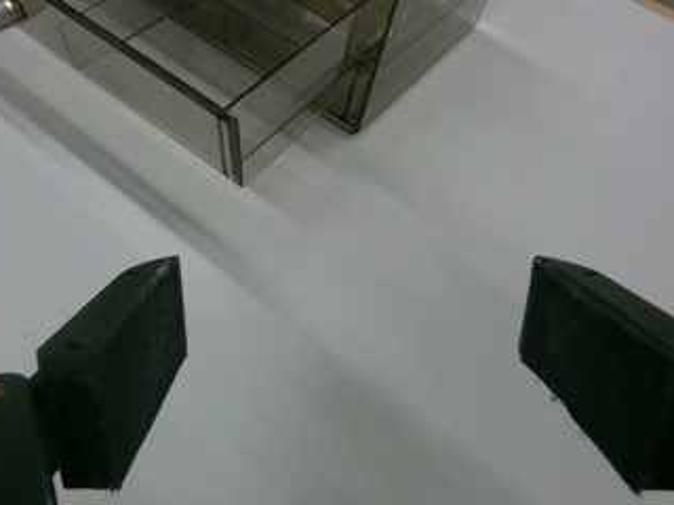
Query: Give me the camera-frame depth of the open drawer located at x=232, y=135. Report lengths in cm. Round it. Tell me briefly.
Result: That's 13 centimeters.
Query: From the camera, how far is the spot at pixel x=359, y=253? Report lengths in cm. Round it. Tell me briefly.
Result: Roughly 18 centimeters from the viewpoint.
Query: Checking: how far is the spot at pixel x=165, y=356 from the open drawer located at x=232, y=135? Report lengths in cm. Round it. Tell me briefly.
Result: About 7 centimeters.
